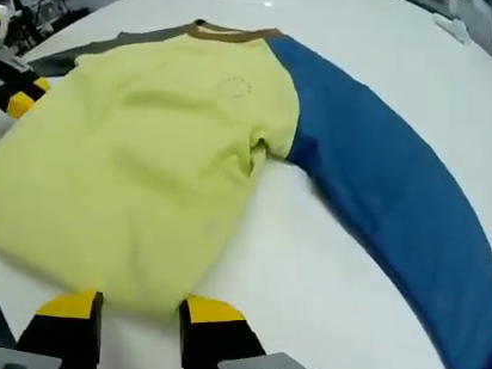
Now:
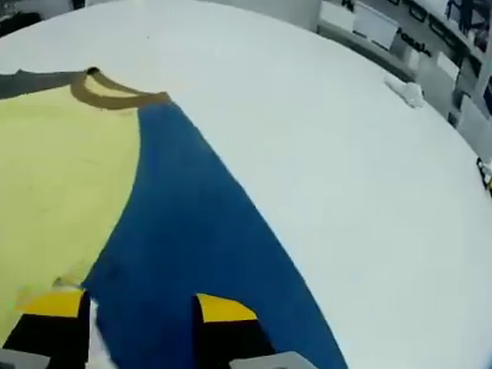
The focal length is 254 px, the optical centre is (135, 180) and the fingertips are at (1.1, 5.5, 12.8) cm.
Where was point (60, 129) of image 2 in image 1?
[200, 59]
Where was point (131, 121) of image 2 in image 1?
[262, 48]
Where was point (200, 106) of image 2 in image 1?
[307, 39]
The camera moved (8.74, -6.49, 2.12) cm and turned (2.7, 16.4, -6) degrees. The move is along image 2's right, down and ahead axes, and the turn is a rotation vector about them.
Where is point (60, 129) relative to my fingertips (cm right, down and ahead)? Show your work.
In image 1: (200, 59)
Lens distortion: too large to triangulate
Depth ≈ 25.0 cm
Right of the camera ≈ -7.7 cm
Down from the camera ≈ -5.3 cm
From the fingertips = (right, down, depth) - fingertips = (-7.7, -5.3, 25.0) - (1.1, 5.5, 12.8) = (-8.8, -10.8, 12.2) cm
Between the fingers? no
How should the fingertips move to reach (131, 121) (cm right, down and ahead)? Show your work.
In image 1: (262, 48)
Lens distortion: too large to triangulate
Depth ≈ 25.0 cm
Right of the camera ≈ -0.3 cm
Down from the camera ≈ -6.0 cm
From the fingertips = (right, down, depth) - fingertips = (-0.3, -6.0, 25.0) - (1.1, 5.5, 12.8) = (-1.4, -11.5, 12.2) cm
Between the fingers? no
